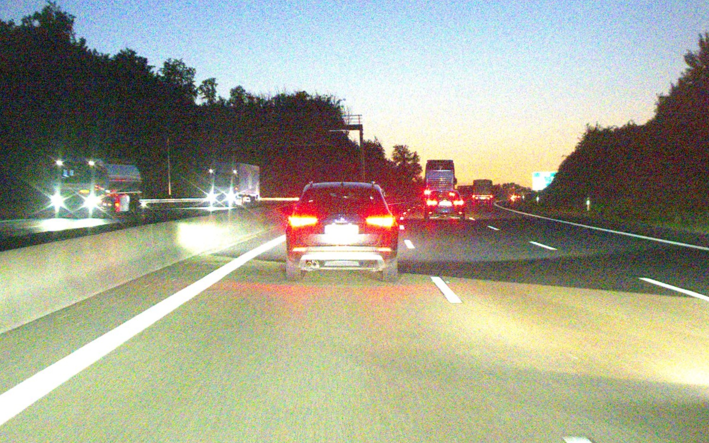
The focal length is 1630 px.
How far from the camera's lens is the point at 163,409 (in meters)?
11.1

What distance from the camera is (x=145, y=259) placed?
26.6 meters

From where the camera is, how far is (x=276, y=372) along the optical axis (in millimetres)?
13366

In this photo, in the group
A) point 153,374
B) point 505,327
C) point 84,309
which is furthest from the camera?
point 84,309

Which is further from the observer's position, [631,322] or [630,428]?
[631,322]

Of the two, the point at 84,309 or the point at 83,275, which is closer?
the point at 84,309

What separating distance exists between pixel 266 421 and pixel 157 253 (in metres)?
17.6

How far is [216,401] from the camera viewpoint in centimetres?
1156

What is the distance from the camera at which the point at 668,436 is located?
1017 centimetres

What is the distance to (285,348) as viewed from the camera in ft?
50.6

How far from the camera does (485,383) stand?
12721 mm

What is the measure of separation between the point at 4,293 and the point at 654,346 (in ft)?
21.4

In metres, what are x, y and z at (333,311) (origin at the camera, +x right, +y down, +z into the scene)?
(-0.25, 1.10, 19.81)

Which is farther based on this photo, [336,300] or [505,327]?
[336,300]

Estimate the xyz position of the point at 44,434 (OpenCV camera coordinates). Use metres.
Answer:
(-1.89, 1.29, 9.89)

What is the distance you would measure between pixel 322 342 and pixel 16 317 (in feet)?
10.5

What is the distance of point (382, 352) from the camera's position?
49.6ft

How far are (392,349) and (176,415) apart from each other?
4882mm

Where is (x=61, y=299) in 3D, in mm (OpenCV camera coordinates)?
(-3421, 910, 18934)

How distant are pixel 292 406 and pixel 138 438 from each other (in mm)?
1660

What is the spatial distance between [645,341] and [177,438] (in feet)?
25.4

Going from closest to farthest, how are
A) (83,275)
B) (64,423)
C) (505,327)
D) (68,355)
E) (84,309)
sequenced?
(64,423), (68,355), (505,327), (84,309), (83,275)

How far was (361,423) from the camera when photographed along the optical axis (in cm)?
1072
